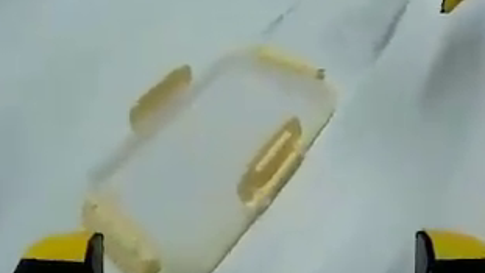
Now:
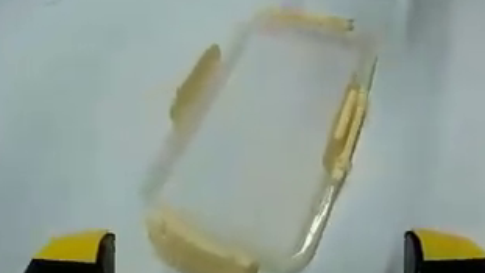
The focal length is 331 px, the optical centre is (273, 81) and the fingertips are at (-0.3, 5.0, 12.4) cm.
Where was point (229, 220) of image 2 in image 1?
[152, 219]
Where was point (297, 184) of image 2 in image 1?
[215, 206]
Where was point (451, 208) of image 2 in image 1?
[364, 248]
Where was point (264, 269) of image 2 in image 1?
[166, 269]
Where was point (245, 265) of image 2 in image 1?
[147, 260]
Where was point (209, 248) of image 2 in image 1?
[123, 236]
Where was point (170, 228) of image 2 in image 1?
[100, 210]
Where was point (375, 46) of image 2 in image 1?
[334, 97]
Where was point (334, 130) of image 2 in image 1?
[256, 163]
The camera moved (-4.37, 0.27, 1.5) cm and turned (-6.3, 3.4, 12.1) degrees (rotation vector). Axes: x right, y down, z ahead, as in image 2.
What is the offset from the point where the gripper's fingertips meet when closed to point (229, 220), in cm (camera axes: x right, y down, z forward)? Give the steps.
Match in image 1: (152, 219)
Lens distortion: too large to triangulate
Depth: about 17.3 cm
Right of the camera: about -2.5 cm
Down from the camera: about 7.8 cm
Offset = (right, down, depth) - fingertips = (-2.5, 7.8, 17.3) - (-0.3, 5.0, 12.4) = (-2.2, 2.8, 4.9) cm
Between the fingers? no
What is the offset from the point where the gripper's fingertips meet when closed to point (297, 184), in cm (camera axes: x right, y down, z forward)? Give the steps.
Match in image 1: (215, 206)
Lens distortion: small
Corrected for the turn = (215, 206) rotated by (6.3, -3.4, -12.1) degrees = (220, 178)
Shift in x = 220 - 297 = -77 px
Pixels from centre = 220 - 273 = -53 px
Depth = (focal length * move right - pixels from centre * move ahead) / shift = (331 * (-4.37) - (-53) * 1.5) / (-77) = (-1446.47 - (-79.5)) / (-77) = -1366.97 / (-77) = 17.8 cm
Right of the camera: about 1.3 cm
Down from the camera: about 5.8 cm
Offset = (right, down, depth) - fingertips = (1.3, 5.8, 17.8) - (-0.3, 5.0, 12.4) = (1.6, 0.8, 5.4) cm
Between the fingers? no
